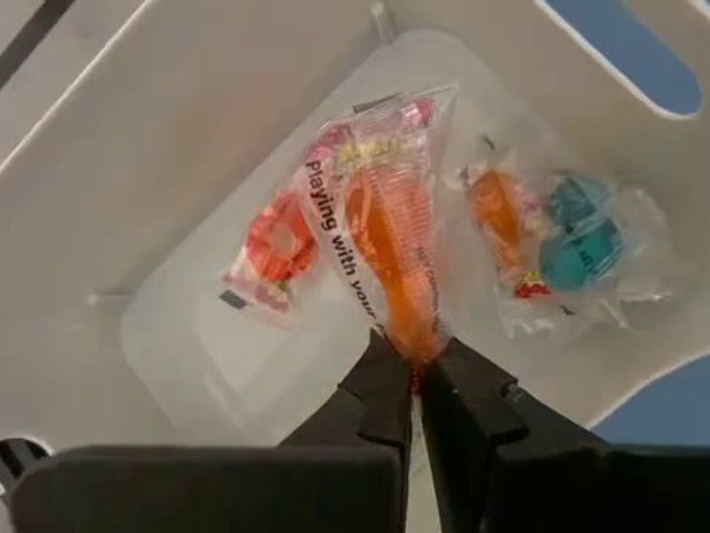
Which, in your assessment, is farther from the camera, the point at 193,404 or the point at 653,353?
the point at 193,404

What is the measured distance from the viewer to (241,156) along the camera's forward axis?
0.170 m

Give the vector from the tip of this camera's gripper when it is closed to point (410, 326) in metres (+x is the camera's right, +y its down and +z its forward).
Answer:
(-0.003, -0.009, -0.017)

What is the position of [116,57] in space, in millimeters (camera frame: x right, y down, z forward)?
(-55, -48, 111)

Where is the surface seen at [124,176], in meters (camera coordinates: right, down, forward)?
(-0.067, -0.026, 0.141)

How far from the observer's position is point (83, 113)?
0.383 feet

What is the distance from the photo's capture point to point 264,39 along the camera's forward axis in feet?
0.435

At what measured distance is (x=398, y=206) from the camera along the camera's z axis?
91 millimetres

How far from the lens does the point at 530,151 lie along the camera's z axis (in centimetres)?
15.8

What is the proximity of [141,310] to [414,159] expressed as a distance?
0.143 m

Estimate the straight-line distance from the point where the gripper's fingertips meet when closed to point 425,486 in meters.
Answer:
0.068

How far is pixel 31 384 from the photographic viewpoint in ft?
0.479

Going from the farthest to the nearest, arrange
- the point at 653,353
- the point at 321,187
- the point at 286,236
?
the point at 286,236 > the point at 653,353 > the point at 321,187

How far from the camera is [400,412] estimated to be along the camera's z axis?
0.217 feet

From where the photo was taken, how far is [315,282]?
175 millimetres

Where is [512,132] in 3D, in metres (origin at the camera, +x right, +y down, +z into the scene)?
(0.053, -0.045, 0.160)

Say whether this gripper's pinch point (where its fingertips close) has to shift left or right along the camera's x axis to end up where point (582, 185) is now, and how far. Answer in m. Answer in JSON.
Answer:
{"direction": "right", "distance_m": 0.050}

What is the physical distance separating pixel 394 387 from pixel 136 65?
0.097m

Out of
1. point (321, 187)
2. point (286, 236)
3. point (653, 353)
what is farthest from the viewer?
point (286, 236)

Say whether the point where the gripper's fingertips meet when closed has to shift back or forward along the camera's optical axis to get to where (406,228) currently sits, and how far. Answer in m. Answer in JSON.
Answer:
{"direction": "back", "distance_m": 0.018}

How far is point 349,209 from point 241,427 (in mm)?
119

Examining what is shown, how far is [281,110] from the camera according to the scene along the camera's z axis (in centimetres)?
16.5

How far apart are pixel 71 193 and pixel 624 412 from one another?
0.588 feet

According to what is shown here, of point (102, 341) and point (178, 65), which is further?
point (102, 341)

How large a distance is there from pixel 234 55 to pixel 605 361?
0.146 meters

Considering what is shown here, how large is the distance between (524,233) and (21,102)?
4.861ft
